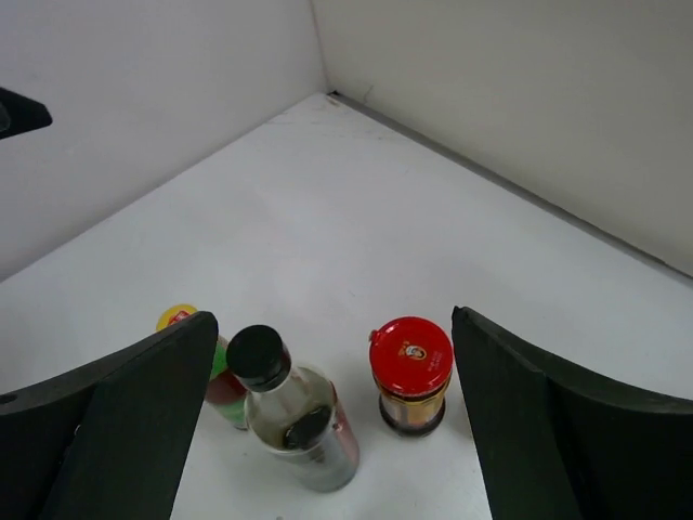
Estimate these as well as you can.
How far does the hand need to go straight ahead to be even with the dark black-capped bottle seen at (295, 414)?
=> 1.8 cm
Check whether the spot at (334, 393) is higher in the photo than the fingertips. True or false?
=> false
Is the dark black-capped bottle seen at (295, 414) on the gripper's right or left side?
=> left
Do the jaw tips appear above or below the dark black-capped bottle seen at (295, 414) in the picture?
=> above
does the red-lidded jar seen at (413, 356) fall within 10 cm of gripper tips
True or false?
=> false
